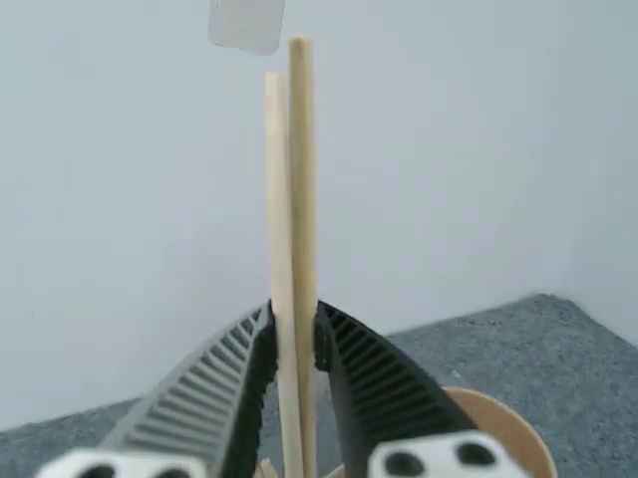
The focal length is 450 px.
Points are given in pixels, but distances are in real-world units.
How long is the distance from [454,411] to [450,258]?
0.519 metres

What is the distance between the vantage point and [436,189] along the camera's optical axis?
517 millimetres

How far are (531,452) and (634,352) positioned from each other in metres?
0.507

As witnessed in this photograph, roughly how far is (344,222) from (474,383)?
24.5cm

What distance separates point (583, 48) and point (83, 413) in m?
0.666

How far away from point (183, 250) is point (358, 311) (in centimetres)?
23.5

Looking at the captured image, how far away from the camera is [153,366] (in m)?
0.446

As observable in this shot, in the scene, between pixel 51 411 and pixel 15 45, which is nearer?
pixel 15 45

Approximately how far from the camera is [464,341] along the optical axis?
0.596 meters

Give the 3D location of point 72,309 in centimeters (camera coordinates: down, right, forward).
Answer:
(5.9, -20.8, 38.4)

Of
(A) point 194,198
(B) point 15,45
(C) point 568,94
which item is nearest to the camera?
(B) point 15,45

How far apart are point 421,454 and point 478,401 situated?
0.190m

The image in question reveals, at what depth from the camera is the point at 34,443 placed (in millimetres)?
398

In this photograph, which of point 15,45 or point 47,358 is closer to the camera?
point 15,45

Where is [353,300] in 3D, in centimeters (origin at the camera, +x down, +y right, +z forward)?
(7.2, 4.3, 53.6)

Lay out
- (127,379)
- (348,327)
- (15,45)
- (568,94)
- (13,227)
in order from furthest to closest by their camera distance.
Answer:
(568,94) → (127,379) → (13,227) → (15,45) → (348,327)

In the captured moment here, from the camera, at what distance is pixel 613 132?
60.1 centimetres

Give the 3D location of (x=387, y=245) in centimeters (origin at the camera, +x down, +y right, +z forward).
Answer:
(0.6, 8.1, 52.1)

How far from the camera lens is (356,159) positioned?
0.450 meters

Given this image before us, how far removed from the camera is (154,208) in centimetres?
37.8

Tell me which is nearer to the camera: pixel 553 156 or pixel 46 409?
pixel 46 409

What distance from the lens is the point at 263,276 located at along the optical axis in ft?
1.502

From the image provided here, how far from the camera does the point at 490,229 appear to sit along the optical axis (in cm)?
59.4
